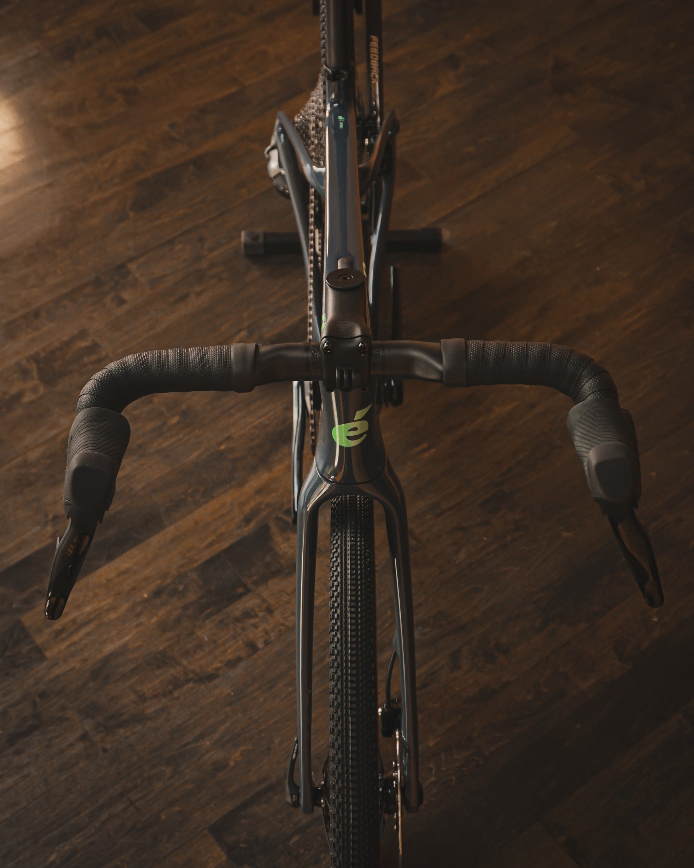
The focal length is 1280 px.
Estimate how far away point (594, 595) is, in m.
1.633
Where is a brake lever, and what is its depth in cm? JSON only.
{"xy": [67, 566], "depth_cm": 101.7}
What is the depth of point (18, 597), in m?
1.644
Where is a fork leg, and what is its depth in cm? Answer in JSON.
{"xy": [304, 620], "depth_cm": 123.6}
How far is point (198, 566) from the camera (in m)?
1.674
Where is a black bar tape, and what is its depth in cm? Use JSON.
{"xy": [171, 375], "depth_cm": 108.9}
